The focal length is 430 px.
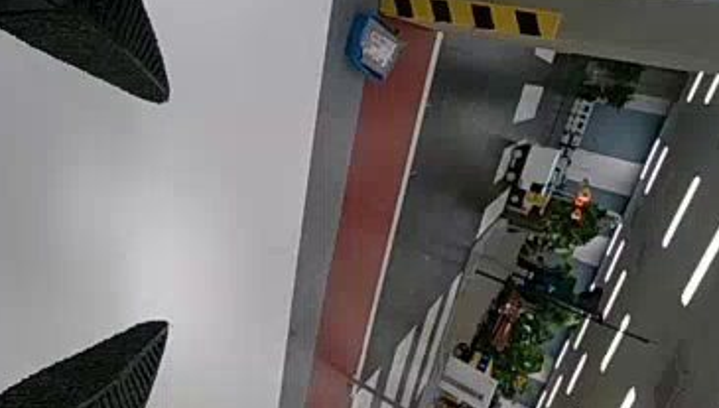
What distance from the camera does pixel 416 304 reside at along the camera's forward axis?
4692mm

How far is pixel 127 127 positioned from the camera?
28.4 centimetres

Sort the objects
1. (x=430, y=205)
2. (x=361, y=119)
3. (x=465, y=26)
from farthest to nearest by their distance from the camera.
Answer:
(x=430, y=205), (x=361, y=119), (x=465, y=26)

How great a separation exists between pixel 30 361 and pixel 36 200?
0.117 metres

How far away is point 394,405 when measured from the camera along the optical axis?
3372 mm

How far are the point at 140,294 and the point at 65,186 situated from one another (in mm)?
117

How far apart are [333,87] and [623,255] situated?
10783mm

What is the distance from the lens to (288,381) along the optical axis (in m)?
2.561

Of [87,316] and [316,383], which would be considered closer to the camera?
[87,316]

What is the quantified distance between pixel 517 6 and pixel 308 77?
1622 millimetres

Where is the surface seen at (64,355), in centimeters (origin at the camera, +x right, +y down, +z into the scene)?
(-21.5, 11.1, 29.6)

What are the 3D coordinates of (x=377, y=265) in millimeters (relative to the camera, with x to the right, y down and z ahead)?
(129, 460, 3212)

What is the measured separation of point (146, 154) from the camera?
0.997ft

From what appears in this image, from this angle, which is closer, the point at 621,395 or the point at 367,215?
the point at 367,215

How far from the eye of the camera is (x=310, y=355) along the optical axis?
8.878 feet

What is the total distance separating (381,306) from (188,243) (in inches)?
134.42

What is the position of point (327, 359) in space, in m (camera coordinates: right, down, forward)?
(-0.227, 1.109, 3.006)

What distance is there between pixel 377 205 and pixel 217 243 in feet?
8.042

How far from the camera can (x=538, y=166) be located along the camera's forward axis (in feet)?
22.135

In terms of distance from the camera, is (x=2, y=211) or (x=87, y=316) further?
(x=87, y=316)

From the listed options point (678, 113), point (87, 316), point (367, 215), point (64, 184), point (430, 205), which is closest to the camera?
point (64, 184)

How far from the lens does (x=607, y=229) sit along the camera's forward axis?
1074.1 centimetres

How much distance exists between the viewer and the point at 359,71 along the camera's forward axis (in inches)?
82.25
